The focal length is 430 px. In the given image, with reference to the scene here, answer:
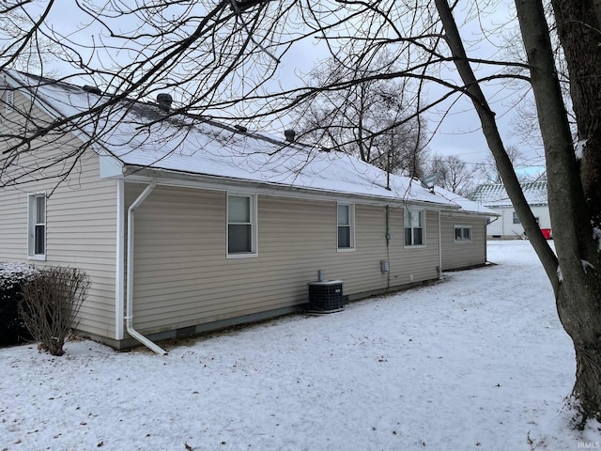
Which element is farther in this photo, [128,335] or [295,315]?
[295,315]

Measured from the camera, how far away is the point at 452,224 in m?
19.5

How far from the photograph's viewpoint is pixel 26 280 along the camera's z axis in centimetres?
719

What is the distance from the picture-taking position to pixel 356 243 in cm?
1179

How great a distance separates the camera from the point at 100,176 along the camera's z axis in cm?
686

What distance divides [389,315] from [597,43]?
726cm

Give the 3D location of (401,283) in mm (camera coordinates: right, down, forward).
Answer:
(3206, 1834, 13812)

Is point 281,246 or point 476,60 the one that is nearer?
point 476,60

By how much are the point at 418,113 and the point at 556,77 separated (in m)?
0.97

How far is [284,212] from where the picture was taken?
31.4 ft

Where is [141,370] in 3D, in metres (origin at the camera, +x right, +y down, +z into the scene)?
(-2.12, 1.93, 5.79)

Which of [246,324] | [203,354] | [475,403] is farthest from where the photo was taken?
[246,324]

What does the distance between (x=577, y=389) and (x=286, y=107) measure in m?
3.27

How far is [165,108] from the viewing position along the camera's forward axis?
3.54 meters

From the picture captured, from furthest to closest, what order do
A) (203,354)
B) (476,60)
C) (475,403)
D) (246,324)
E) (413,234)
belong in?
(413,234) > (246,324) > (203,354) > (475,403) > (476,60)

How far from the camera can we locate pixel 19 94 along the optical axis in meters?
9.02

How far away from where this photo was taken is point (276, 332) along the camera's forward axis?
26.5 feet

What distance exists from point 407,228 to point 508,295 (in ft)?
12.2

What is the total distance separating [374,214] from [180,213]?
6.58 m

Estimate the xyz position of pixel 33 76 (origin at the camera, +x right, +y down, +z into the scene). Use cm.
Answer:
(-217, -121, 354)

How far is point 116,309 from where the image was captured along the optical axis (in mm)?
6688

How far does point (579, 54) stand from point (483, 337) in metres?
5.54

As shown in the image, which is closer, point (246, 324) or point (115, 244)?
point (115, 244)
